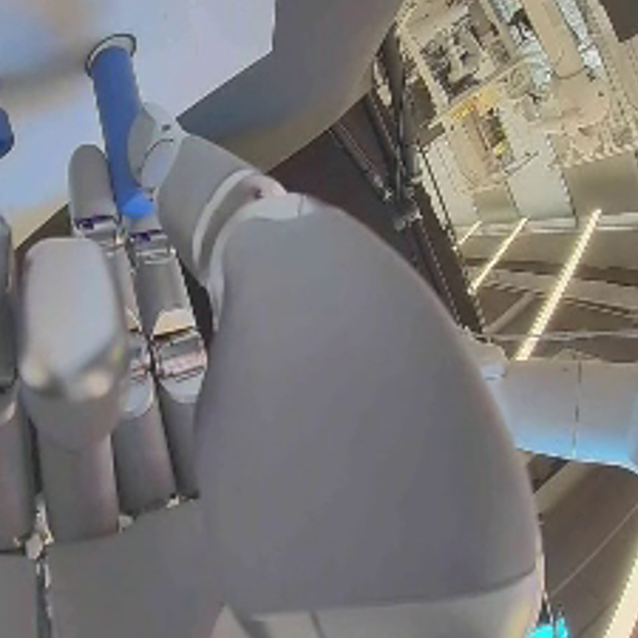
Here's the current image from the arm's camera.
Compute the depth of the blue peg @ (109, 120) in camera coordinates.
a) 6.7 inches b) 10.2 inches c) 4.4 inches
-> c
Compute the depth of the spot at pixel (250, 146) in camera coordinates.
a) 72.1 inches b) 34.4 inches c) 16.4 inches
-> c
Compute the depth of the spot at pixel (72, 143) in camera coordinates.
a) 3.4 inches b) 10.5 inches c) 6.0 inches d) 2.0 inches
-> c
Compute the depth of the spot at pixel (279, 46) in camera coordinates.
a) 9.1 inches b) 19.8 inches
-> a
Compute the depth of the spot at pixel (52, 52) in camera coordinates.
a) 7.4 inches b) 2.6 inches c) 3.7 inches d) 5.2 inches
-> c
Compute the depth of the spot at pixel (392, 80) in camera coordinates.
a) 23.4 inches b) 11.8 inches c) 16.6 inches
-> a
